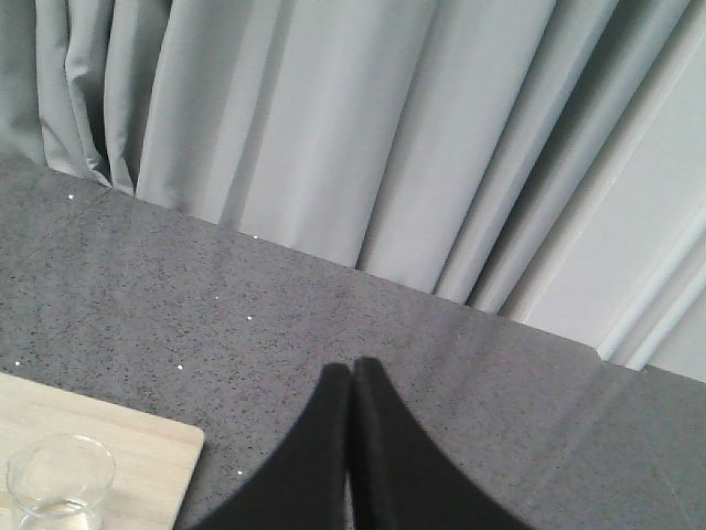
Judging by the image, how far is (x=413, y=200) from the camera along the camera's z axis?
2.251 feet

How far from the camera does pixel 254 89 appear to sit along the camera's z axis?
2.094 ft

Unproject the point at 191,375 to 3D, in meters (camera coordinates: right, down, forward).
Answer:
(-0.141, 0.104, 0.463)

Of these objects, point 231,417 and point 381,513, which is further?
point 231,417

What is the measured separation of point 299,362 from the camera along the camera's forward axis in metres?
0.525

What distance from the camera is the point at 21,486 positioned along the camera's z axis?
32.3cm

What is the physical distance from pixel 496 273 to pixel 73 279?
50.2 centimetres

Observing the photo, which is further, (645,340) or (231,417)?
(645,340)

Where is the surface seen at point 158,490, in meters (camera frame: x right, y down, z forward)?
(-0.127, 0.152, 0.349)

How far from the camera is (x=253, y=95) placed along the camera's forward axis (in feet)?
2.105

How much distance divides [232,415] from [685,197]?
567 mm

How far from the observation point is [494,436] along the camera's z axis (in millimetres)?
533

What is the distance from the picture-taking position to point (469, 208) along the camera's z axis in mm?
675

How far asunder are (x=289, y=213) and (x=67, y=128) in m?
0.274

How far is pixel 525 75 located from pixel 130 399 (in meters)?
0.509

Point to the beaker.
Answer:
(57, 480)

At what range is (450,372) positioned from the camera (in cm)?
59.8

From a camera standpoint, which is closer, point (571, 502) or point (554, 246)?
point (571, 502)
